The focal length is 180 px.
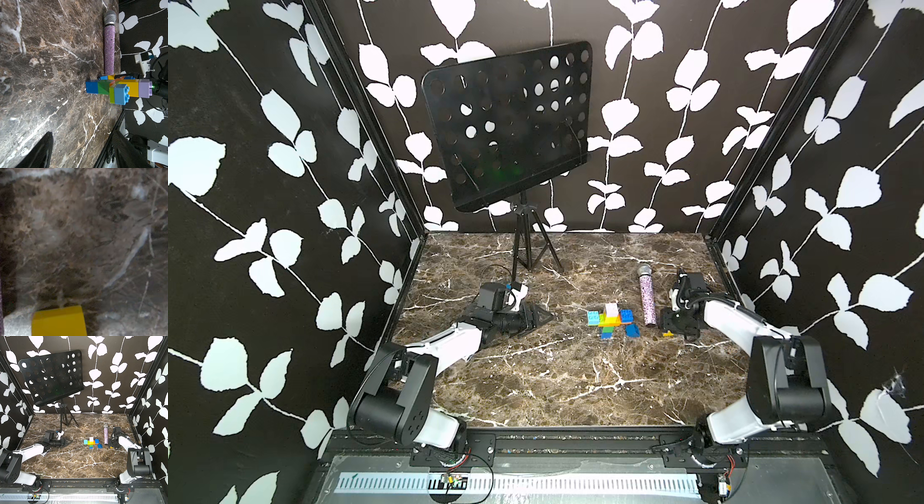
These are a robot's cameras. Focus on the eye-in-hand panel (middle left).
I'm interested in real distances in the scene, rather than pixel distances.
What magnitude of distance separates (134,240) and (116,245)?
1.1 cm

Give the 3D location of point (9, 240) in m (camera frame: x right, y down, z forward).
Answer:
(-0.048, -0.007, 0.112)

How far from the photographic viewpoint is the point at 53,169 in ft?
0.368

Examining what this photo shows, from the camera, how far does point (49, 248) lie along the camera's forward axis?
11.6 cm

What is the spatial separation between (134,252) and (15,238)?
0.075 m

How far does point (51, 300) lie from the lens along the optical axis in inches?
4.69

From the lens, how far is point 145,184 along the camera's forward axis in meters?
0.120

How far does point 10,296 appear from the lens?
0.378 feet

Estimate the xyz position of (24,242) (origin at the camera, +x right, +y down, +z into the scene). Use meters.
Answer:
(-0.038, -0.005, 0.113)

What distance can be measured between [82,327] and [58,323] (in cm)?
1.4

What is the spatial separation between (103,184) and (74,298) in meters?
0.067

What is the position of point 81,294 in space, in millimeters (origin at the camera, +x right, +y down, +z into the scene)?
(-2, 26, 121)

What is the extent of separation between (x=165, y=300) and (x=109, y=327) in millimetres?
39

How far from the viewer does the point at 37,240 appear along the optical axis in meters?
0.114

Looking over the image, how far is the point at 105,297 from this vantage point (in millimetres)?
124

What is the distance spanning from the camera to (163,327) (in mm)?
130

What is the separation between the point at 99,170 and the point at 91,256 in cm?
4.7

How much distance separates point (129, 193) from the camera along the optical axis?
12.0 cm
